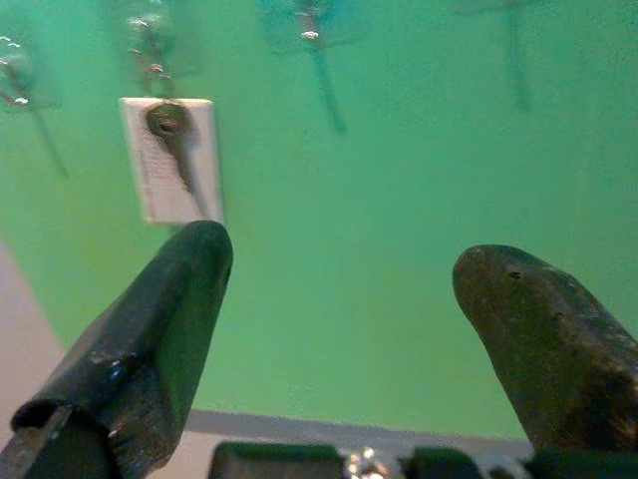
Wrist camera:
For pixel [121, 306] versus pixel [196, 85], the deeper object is pixel [196, 85].
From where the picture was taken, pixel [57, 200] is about 25.7 cm away.
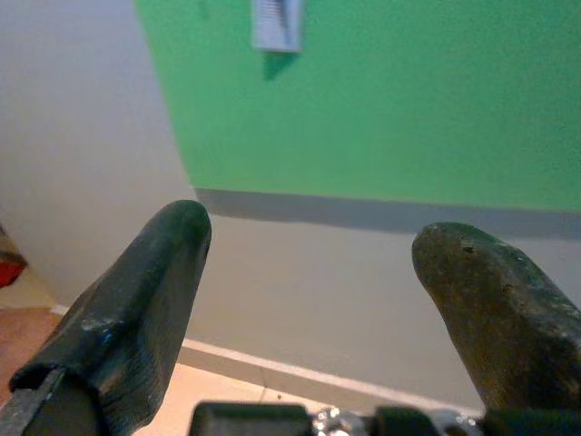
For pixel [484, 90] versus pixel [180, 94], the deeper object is pixel [180, 94].
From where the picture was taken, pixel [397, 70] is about 33.5 cm away.
